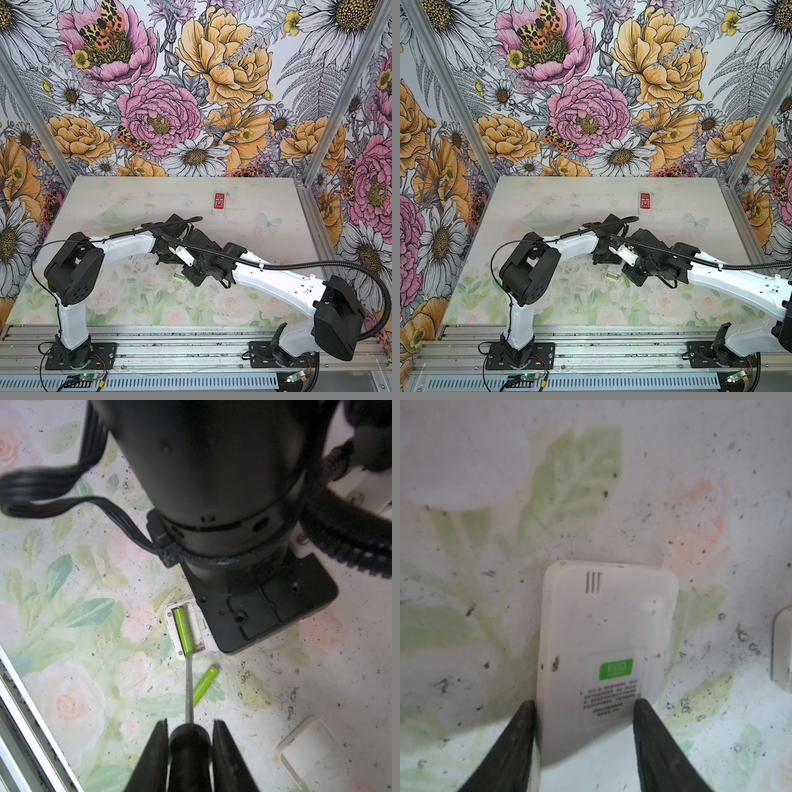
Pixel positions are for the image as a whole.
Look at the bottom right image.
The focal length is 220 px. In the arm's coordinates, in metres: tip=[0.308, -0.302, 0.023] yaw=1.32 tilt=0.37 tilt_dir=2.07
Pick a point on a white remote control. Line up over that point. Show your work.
White remote control: at (602, 630)
Spot straight below the gripper: (584, 715)
Offset right in the picture ≈ 0.006 m
Offset up in the picture ≈ 0.038 m
Picture right, in the arm's axes = (cos(yaw), sin(yaw)) = (cos(1.32), sin(1.32)) = (0.248, 0.969)
Picture up, in the arm's axes = (-sin(yaw), cos(yaw)) = (-0.969, 0.248)
Move = offset right * picture right + offset up * picture up = 0.006 * (0.248, 0.969) + 0.038 * (-0.969, 0.248) = (-0.035, 0.015) m
New position = tip + move = (0.308, -0.302) + (-0.035, 0.015) = (0.273, -0.287) m
Distance to move = sqrt((-0.035)^2 + 0.015^2) = 0.038 m
Lined up already (within 0.02 m)? 0.038 >= 0.02, so no
